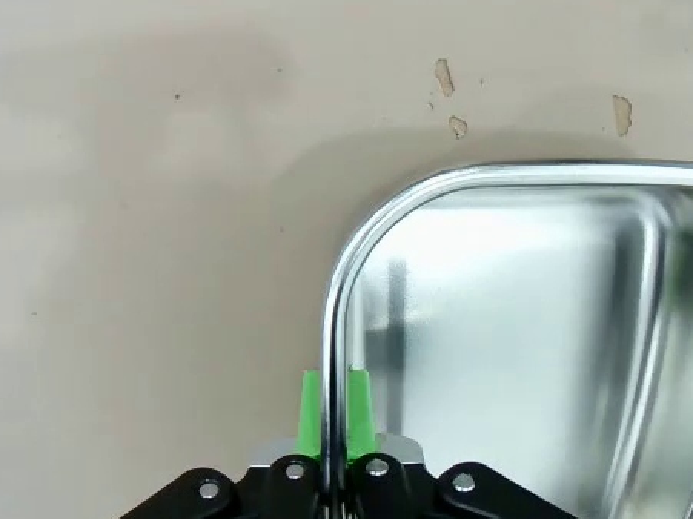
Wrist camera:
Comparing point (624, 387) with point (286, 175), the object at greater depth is point (624, 387).
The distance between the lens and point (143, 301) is 15.2 cm.
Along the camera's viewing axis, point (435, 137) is 15.0 cm out.
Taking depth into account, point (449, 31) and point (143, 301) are 11.4 cm apart.
